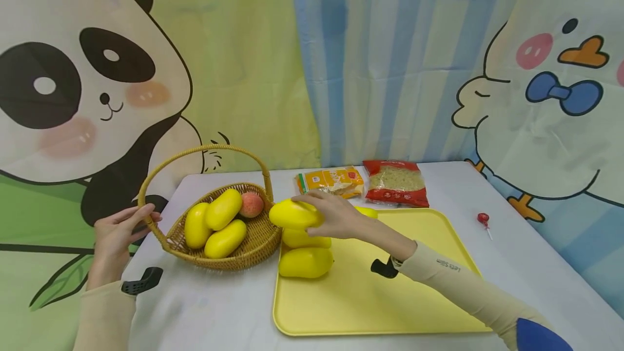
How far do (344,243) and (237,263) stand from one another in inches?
11.31

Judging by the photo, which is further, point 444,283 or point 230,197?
point 230,197

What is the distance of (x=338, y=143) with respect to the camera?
71.9 cm

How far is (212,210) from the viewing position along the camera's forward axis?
0.523m

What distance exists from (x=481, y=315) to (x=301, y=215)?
30.1 centimetres

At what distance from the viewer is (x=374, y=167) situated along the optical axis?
73.4 centimetres

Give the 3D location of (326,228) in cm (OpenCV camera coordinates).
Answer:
(2.1, 9.7, 37.9)

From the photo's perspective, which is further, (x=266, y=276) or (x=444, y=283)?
(x=266, y=276)

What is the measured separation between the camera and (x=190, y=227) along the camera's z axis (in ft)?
1.758

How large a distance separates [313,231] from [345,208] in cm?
7.0

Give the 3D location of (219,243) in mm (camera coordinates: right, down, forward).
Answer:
(-211, 166, 509)

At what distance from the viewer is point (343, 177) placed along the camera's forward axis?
2.271 ft

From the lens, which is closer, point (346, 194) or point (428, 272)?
point (428, 272)

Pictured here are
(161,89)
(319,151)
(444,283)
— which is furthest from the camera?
(319,151)

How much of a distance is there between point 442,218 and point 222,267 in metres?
0.537

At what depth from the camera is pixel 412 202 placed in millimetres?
632

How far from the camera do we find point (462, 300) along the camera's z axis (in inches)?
12.10

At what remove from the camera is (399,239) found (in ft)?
1.167

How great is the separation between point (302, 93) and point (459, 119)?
0.507m

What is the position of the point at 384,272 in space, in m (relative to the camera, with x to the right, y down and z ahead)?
(0.117, 0.178, 0.381)

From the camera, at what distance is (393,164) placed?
72.0cm

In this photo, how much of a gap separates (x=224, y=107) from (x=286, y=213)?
0.414m

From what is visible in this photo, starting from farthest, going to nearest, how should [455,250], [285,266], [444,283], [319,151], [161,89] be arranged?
[319,151] → [161,89] → [455,250] → [285,266] → [444,283]
